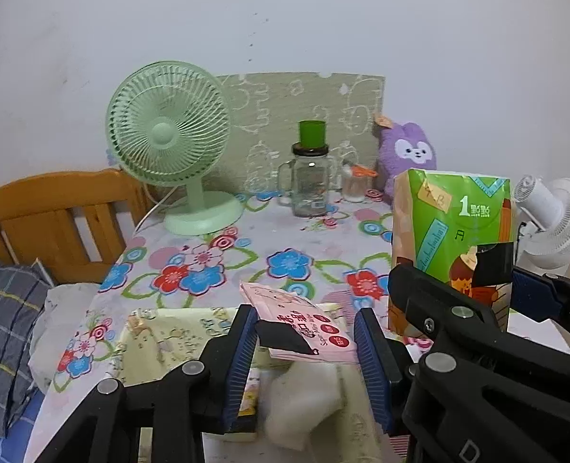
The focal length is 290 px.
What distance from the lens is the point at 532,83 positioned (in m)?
0.546

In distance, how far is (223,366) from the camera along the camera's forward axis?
7.4 centimetres

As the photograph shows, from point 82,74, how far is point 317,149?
0.620m

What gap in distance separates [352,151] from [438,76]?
0.298m

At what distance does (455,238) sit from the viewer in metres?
0.101

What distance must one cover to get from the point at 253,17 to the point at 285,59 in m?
0.124

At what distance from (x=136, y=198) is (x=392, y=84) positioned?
671mm

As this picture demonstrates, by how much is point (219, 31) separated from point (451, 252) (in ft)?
2.119

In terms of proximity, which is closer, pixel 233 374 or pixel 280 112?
pixel 233 374

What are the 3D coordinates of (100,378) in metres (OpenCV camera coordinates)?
(-0.229, 0.177, 0.273)

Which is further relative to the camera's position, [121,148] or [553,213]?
[553,213]

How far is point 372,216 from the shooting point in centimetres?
59.2

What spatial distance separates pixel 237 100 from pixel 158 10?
12.02 inches

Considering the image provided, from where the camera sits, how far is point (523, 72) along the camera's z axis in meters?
0.534

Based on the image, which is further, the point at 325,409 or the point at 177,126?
the point at 177,126

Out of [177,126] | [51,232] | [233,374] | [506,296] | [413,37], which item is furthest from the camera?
[51,232]

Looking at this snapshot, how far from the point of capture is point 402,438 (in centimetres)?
21.2

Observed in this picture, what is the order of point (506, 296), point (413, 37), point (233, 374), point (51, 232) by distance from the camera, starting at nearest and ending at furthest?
point (233, 374) < point (506, 296) < point (413, 37) < point (51, 232)

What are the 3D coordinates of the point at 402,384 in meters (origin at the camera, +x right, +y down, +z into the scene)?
(0.030, 0.039, 0.064)

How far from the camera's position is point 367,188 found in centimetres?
64.8

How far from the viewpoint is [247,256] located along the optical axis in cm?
48.7

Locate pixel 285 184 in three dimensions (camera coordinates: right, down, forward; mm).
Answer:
(0, -113, 699)

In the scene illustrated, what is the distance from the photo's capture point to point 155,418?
5.1cm
